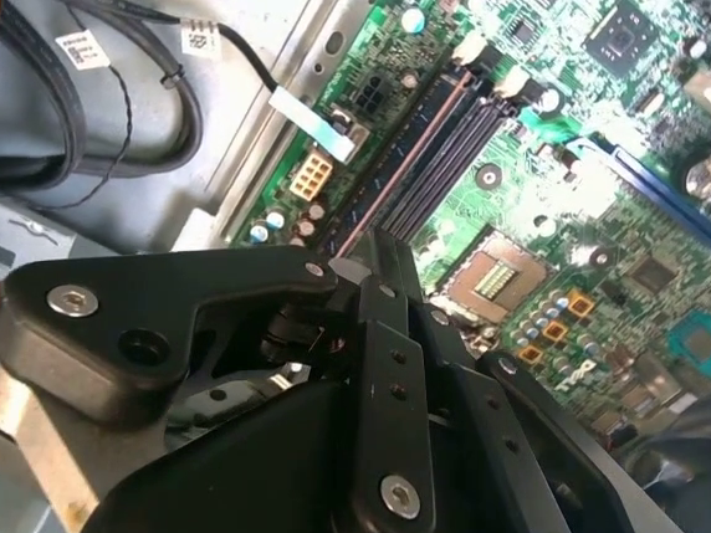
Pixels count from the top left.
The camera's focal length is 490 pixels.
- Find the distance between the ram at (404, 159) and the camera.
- 177 millimeters
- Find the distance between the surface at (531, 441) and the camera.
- 100 millimeters
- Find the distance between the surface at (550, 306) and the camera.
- 248 millimeters
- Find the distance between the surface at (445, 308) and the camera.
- 247 millimeters
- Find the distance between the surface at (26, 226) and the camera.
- 175 millimeters
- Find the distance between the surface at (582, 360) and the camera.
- 269 millimeters
